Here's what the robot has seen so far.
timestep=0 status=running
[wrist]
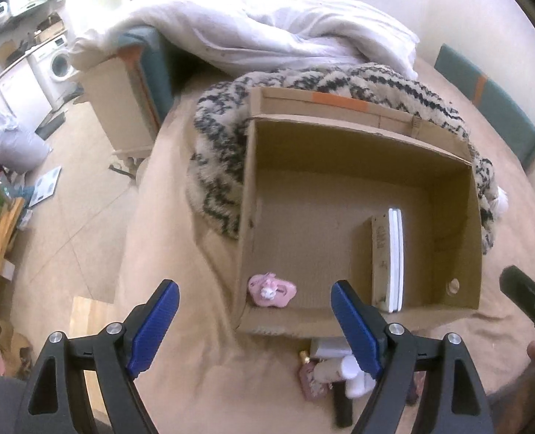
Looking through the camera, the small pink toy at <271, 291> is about 244 mm away.
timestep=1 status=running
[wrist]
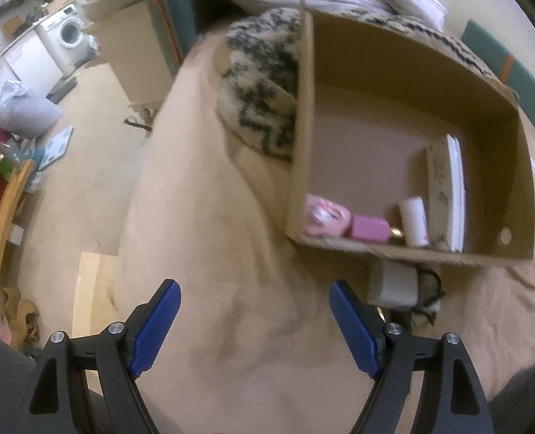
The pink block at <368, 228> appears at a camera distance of 202 mm.
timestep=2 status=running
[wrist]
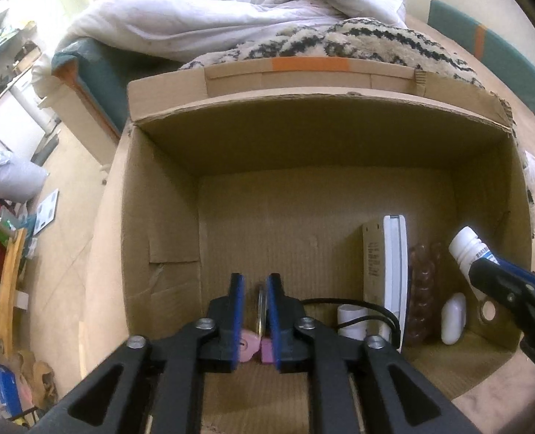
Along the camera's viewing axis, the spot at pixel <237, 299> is 96 mm out.
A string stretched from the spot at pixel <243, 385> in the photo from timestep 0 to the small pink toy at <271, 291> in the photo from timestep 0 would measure 117 mm.
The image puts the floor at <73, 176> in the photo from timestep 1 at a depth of 796 mm.
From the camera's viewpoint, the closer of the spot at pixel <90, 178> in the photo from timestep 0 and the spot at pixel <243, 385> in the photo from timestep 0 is the spot at pixel <243, 385> in the photo from timestep 0.
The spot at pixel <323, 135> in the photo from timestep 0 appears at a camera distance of 212 mm.
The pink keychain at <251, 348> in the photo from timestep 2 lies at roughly 172 mm from the camera.
